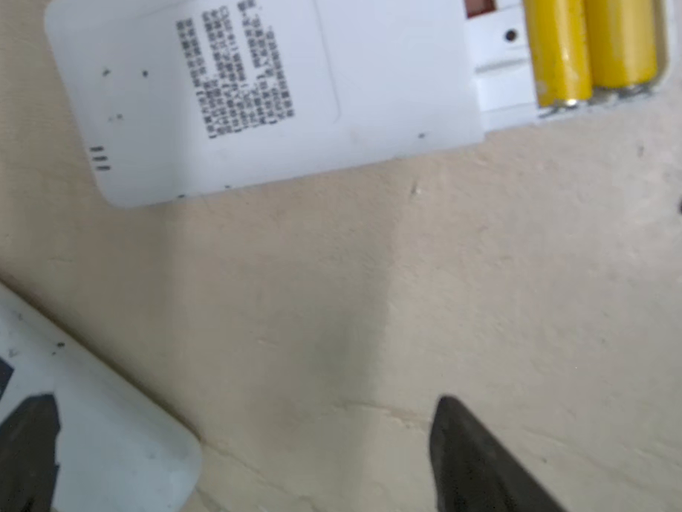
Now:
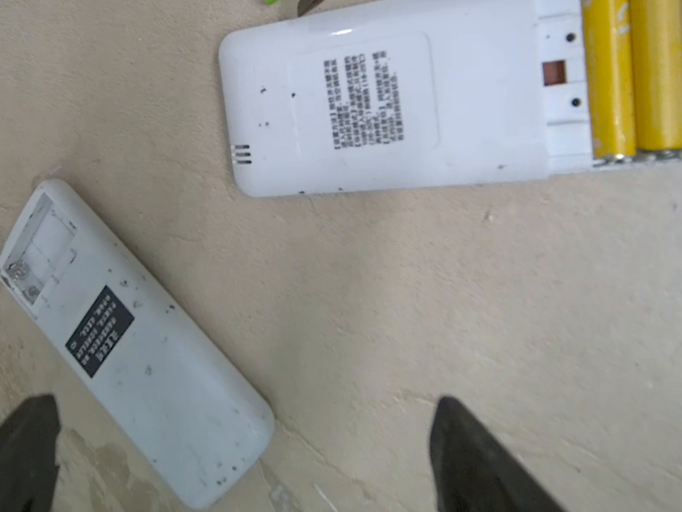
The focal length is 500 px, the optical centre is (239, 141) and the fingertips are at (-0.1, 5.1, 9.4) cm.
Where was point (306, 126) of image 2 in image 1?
[168, 113]
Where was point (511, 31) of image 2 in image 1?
out of view
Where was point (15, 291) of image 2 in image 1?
out of view
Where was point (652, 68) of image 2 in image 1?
out of view
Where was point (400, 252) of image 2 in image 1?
[317, 245]
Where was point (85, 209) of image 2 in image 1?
out of view
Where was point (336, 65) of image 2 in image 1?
[193, 26]
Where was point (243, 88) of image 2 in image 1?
[82, 72]
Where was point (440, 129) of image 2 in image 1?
[339, 96]
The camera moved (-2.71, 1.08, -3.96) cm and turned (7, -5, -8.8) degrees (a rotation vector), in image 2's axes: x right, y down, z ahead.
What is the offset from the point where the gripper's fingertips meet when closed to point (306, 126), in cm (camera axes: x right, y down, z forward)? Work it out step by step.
Match in image 1: (168, 113)
Lens distortion: small
Without the rotation = (168, 113) rotated by (-7, 5, 8.8) degrees = (212, 167)
Parallax in x = 212 - 306 = -94 px
Pixels from centre = 212 - 239 = -27 px
Depth = (focal length * move right - pixels from centre * move ahead) / parallax = (500 * (-2.71) - (-27) * (-3.96)) / (-94) = (-1355 - 106.92) / (-94) = -1461.92 / (-94) = 15.6 cm
Right of the camera = (x - centre x) * depth / focal length = (306 - 239) * 15.6 / 500 = 2.1 cm
Down from the camera = (y - centre y) * depth / focal length = (126 - 141) * 15.6 / 500 = -0.5 cm
From the fingertips = (right, down, depth) - fingertips = (2.1, -0.5, 15.6) - (-0.1, 5.1, 9.4) = (2.2, -5.6, 6.2) cm
Between the fingers? no
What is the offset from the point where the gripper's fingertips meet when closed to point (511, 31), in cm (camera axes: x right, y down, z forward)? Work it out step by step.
Match in image 1: out of view, so can't triangulate
Estimated depth ≈ 13.3 cm
Right of the camera ≈ 7.3 cm
Down from the camera ≈ -2.7 cm
From the fingertips = (right, down, depth) - fingertips = (7.3, -2.7, 13.3) - (-0.1, 5.1, 9.4) = (7.4, -7.8, 3.9) cm
Between the fingers? no
